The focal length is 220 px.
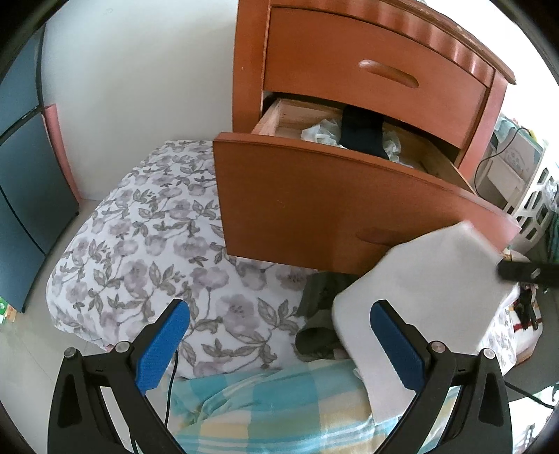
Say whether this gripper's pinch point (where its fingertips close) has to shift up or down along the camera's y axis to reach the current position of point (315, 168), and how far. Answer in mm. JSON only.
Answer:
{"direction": "up", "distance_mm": 89}

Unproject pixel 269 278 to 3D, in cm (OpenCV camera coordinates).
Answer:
(-1.6, 6.8, 37.7)

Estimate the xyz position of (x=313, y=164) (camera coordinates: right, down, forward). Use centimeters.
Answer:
(2.6, -5.7, 15.3)

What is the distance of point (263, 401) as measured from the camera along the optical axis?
0.16m

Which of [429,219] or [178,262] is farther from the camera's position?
[178,262]

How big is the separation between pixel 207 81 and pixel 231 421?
0.85m

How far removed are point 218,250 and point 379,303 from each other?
0.35 m

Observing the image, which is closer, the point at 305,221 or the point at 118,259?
the point at 305,221

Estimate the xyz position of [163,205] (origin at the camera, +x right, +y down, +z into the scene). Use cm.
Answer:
(-28.5, -8.5, 47.1)

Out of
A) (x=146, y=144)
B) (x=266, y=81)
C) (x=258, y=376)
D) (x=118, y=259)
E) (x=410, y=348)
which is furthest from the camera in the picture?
(x=146, y=144)

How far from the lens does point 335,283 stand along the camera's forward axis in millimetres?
338

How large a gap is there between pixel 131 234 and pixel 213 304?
26.8 cm

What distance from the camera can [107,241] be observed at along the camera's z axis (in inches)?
15.15

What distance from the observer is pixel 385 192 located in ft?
0.53

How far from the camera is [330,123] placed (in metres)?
0.37

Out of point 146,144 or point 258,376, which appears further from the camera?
point 146,144

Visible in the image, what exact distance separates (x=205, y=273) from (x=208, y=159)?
416 millimetres

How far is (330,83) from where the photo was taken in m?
0.25

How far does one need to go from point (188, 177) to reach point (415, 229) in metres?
0.57

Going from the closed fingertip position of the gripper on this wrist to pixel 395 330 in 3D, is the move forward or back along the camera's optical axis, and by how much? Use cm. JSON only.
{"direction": "back", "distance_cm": 4.9}

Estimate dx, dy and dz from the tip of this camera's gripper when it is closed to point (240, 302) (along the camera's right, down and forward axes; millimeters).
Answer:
(-63, 69, 212)

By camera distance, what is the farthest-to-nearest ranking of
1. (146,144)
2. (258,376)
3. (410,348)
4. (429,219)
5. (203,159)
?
(146,144) → (203,159) → (258,376) → (429,219) → (410,348)

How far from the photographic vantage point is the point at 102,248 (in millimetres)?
370

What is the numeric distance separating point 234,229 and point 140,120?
0.87m

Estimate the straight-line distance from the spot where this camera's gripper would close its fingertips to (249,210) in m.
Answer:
0.10

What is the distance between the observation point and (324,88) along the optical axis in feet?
0.85

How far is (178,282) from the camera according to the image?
1.152 ft
